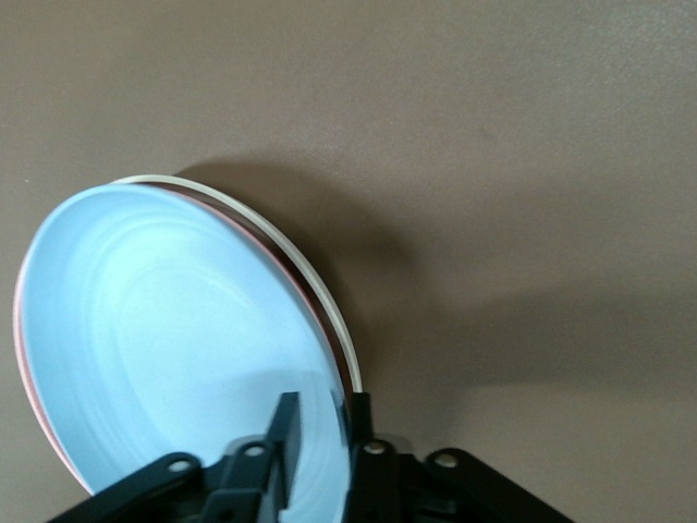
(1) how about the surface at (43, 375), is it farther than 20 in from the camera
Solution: nope
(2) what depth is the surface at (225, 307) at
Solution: 7.8 in
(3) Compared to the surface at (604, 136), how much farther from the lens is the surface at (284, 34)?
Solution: 1.3 in
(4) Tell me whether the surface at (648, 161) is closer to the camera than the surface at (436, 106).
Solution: yep
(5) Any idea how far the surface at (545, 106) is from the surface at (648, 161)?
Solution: 1.5 in
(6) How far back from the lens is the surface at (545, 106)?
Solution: 5.8 in
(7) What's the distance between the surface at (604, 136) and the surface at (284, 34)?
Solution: 5.1 in
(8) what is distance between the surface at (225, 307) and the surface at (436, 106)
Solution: 5.0 in
